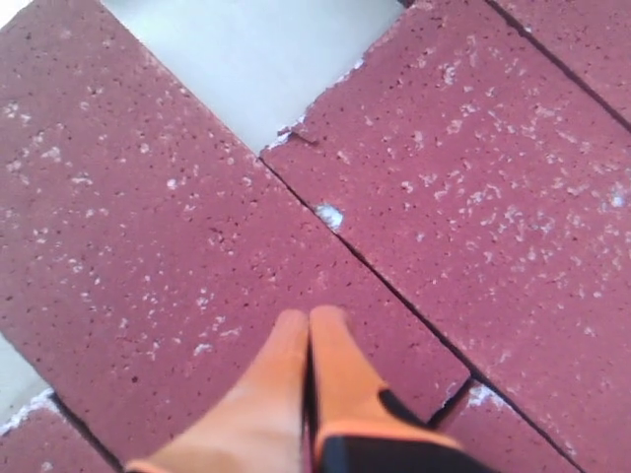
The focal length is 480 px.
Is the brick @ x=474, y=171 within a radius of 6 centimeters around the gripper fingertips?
no
